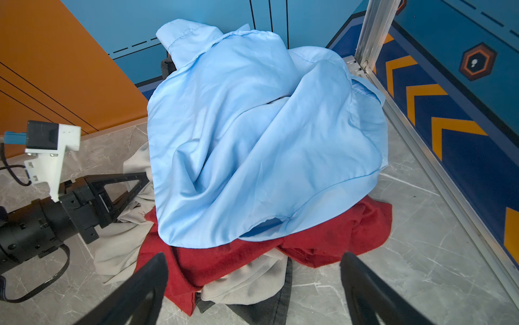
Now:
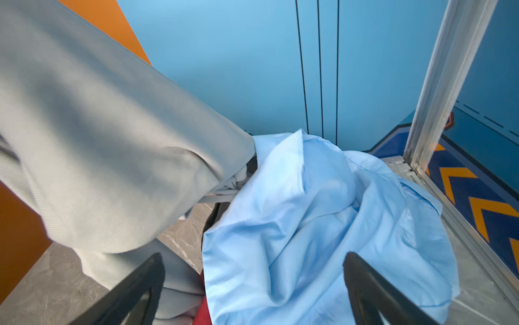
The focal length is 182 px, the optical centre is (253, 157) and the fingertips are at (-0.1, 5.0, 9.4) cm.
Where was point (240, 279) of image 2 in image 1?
[167, 190]
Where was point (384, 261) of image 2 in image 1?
[328, 146]
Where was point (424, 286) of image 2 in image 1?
[360, 160]
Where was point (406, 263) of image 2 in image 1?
[348, 144]
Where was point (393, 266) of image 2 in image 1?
[335, 149]
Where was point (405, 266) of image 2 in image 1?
[346, 146]
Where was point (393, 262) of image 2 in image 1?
[336, 145]
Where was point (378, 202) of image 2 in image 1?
[317, 85]
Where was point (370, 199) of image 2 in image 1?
[308, 82]
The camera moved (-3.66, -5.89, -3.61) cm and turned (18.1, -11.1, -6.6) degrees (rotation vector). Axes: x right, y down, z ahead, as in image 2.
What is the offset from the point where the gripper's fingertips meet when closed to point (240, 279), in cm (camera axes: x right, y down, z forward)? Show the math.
Same point in image 1: (167, 190)
Lens distortion: small, but non-square pixels can throw off triangulation
Depth by eye ~ 22.5 cm
Right of the camera ~ -1.6 cm
Down from the camera ~ 14.1 cm
Offset = (right, down, depth) - fingertips = (-1.6, 14.1, 22.5) - (-0.1, 5.0, 9.4) = (-1.5, 9.1, 13.1) cm
Would the fingertips close on that exact spot? no
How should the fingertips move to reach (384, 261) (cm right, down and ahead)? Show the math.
Same point in image 1: (328, 146)
Lens distortion: small, but non-square pixels can throw off triangulation
Depth by eye ~ 25.2 cm
Right of the camera ~ 18.2 cm
Down from the camera ~ 13.5 cm
Offset = (right, down, depth) - fingertips = (18.2, 13.5, 25.2) - (-0.1, 5.0, 9.4) = (18.3, 8.5, 15.8) cm
Would the fingertips close on that exact spot? no
